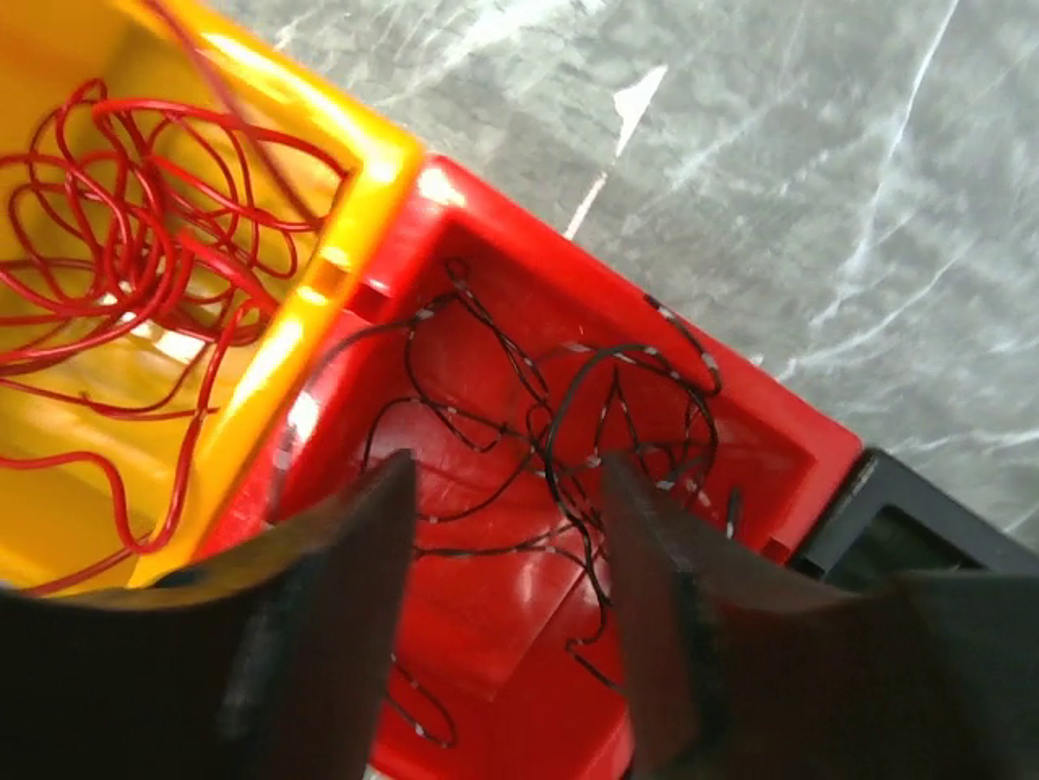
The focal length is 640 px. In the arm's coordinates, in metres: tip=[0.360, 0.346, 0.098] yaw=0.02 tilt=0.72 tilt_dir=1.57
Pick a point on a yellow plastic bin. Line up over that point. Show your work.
Yellow plastic bin: pixel (56, 41)
Spot straight below the gripper: (514, 407)
Error right in the image ≈ -0.119 m
Error up in the image ≈ 0.105 m
Image right, in the arm's axes = (cos(yaw), sin(yaw)) = (cos(0.02), sin(0.02)) = (1.000, 0.020)
Image up, in the arm's axes = (-sin(yaw), cos(yaw)) = (-0.020, 1.000)
Move = error right × image right + error up × image up = -0.119 × (1.000, 0.020) + 0.105 × (-0.020, 1.000) = (-0.121, 0.103) m
Target = tip + move = (0.360, 0.346) + (-0.121, 0.103) = (0.239, 0.449) m
Distance to move = √((-0.121)² + 0.103²) = 0.159 m
Lined up already (within 0.02 m)? 0.159 ≥ 0.02, so no
